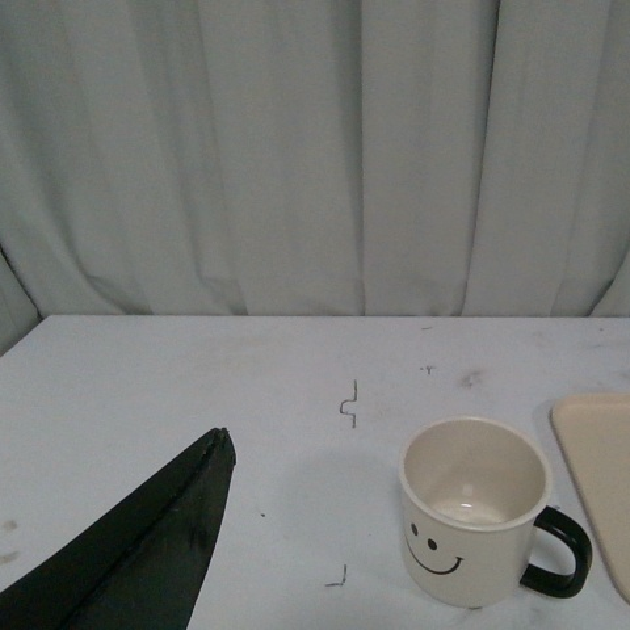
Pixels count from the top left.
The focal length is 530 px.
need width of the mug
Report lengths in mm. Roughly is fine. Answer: 90 mm
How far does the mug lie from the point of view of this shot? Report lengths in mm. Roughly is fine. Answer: 288 mm
